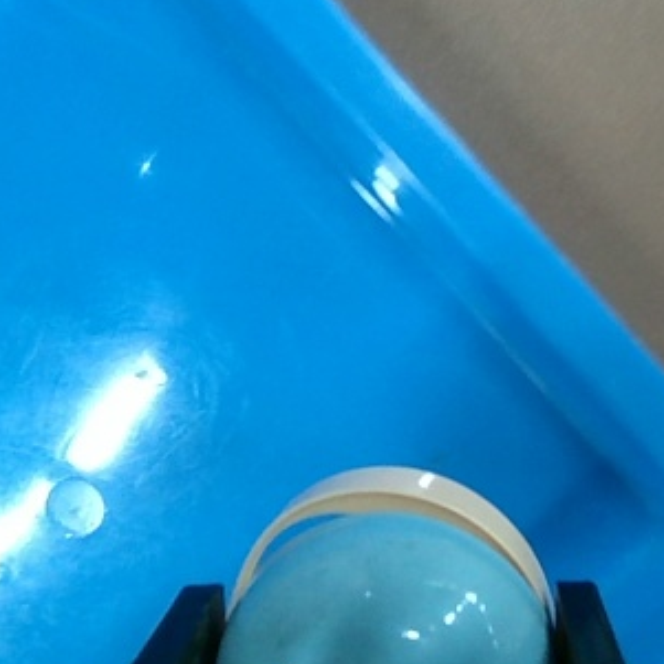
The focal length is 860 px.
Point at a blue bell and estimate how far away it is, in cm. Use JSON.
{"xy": [391, 662], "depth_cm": 12.7}
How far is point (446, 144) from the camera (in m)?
0.182
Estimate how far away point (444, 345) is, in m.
0.216
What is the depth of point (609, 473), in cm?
21.7
